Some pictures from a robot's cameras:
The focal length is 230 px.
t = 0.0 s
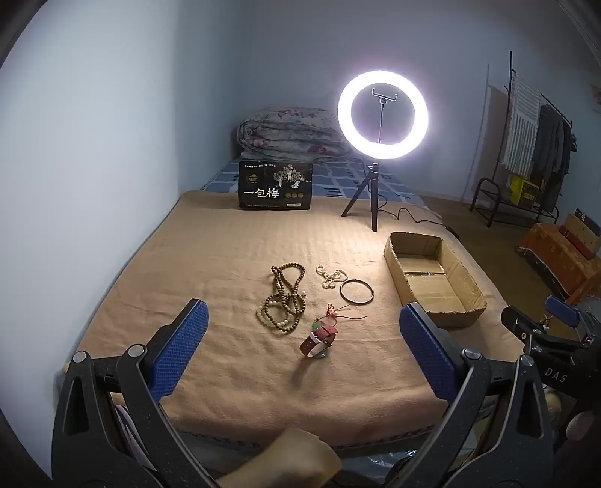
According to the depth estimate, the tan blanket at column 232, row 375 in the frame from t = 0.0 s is 29 cm from the camera.
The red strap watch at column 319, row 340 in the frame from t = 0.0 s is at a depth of 30 cm.
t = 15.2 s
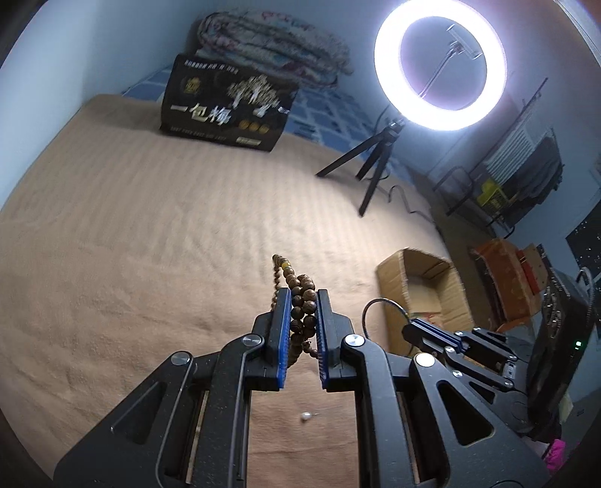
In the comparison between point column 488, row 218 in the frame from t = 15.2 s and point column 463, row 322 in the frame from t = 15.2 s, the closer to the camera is point column 463, row 322 in the frame from t = 15.2 s.
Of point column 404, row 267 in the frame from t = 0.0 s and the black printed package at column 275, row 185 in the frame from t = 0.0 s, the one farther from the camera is the black printed package at column 275, row 185 in the frame from t = 0.0 s.
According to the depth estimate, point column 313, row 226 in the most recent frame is 37 cm from the camera.
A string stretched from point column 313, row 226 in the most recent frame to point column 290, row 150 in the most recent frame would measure 21 cm.
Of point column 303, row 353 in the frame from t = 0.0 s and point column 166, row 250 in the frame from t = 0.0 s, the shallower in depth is point column 303, row 353 in the frame from t = 0.0 s.
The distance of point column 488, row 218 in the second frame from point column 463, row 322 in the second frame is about 298 cm.
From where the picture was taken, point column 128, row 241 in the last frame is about 22 cm away.
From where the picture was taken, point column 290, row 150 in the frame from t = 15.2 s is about 48 cm away.
